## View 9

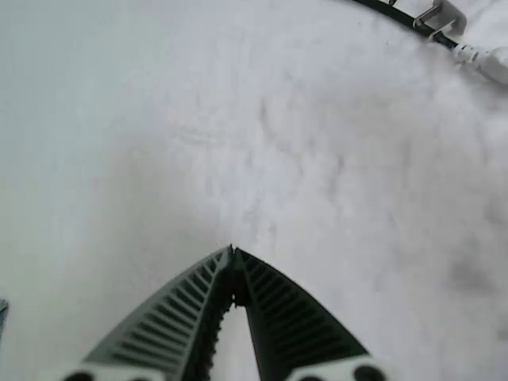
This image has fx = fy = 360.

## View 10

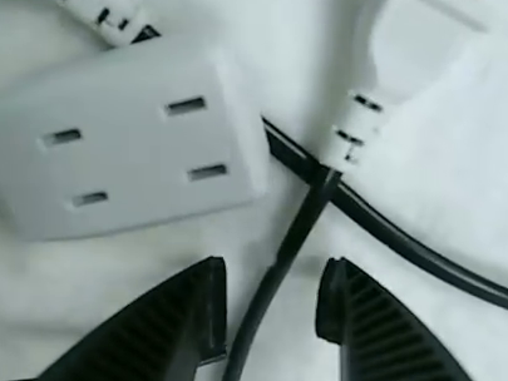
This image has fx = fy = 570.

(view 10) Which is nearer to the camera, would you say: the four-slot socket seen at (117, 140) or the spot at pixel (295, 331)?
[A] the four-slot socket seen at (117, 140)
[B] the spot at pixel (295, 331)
A
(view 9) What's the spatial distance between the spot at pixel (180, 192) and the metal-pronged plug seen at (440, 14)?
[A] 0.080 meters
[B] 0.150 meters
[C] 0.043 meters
B
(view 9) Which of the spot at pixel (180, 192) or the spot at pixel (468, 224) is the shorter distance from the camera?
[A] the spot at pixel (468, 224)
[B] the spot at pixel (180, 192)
A
